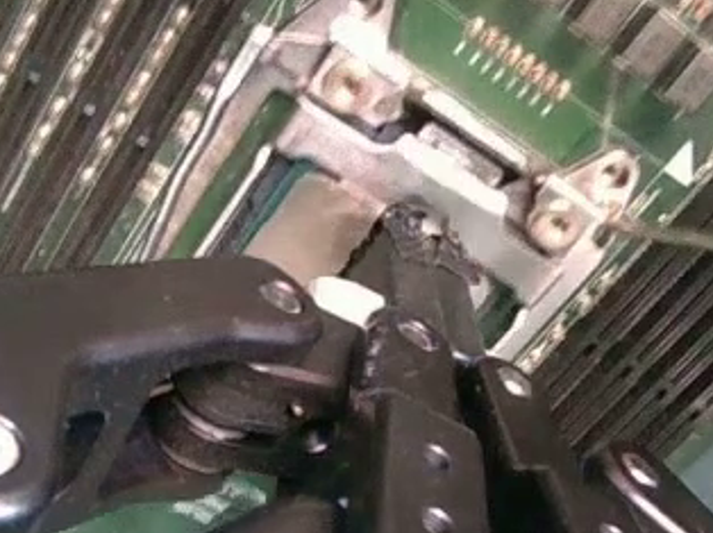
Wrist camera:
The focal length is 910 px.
Input: how much further is point 203,515 than point 368,352 from the cam
Output: 88mm behind.
Input: Find the real distance, not the image one, between point 203,515 and point 73,418.
Output: Estimated: 120mm.
Input: Which one's nearer, point 673,252 or point 191,341?
Output: It looks like point 191,341 is nearer.
Input: Which is further off, point 73,418 or point 705,293?
Output: It would be point 705,293.
Input: Please estimate how far point 705,293 lies from point 673,252.
Output: About 11mm, straight-line.
Input: Looking at this photo, what's the depth of point 110,103?
Output: The depth is 156mm.
